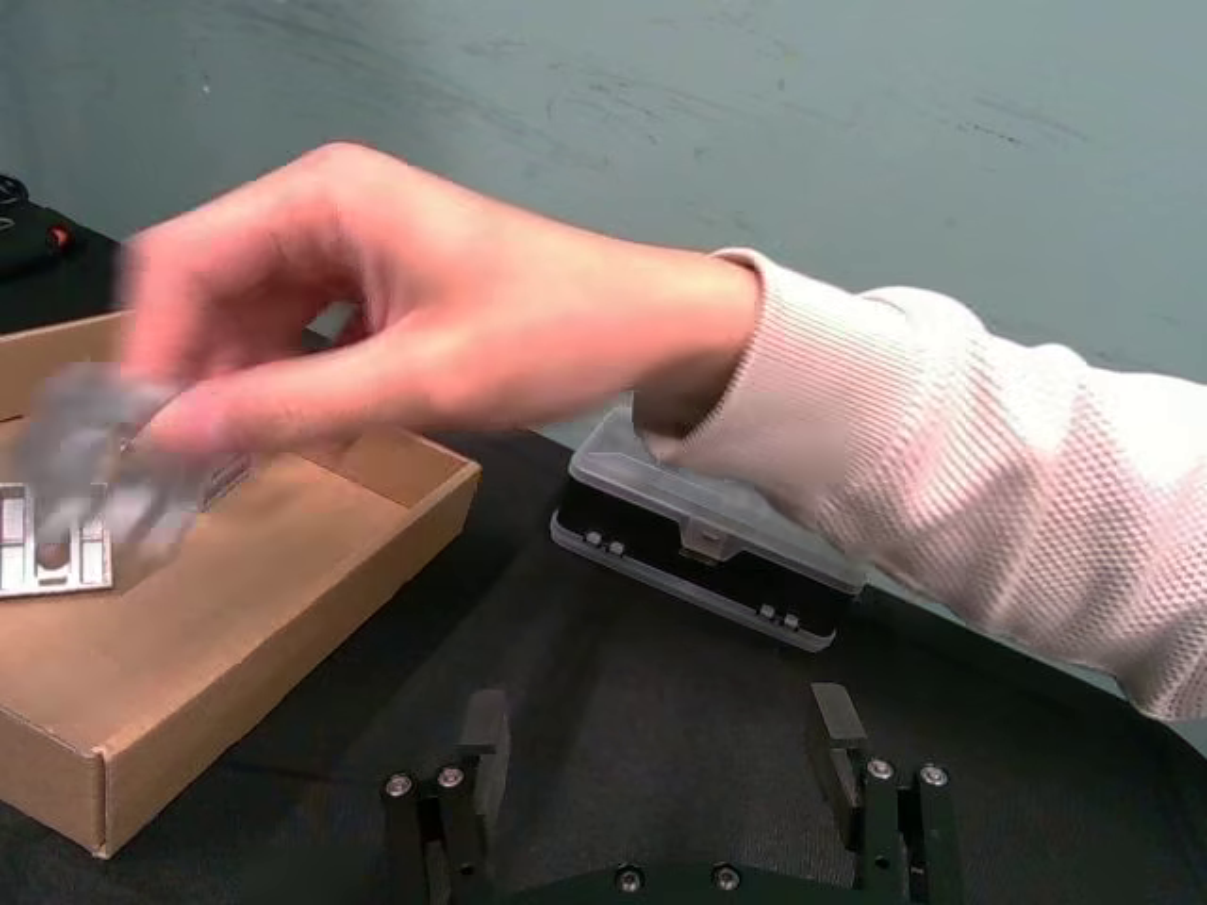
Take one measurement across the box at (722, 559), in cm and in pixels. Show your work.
Physical size ≈ 15.5 cm
Edge pixels: (571, 462), (834, 631)
Size in the image = √((834 − 571)² + (631 − 462)²) = 313 px
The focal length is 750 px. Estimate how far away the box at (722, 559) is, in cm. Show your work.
Distance from the camera = focal length × physical size ÷ size in the image = 750 × 15.5 ÷ 313 = 37.1 cm
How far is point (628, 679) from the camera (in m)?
0.318
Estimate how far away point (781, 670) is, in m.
0.356
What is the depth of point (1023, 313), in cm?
60.0
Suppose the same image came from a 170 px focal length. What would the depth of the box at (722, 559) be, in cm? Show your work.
Distance from the camera = focal length × physical size ÷ size in the image = 170 × 15.5 ÷ 313 = 8.4 cm
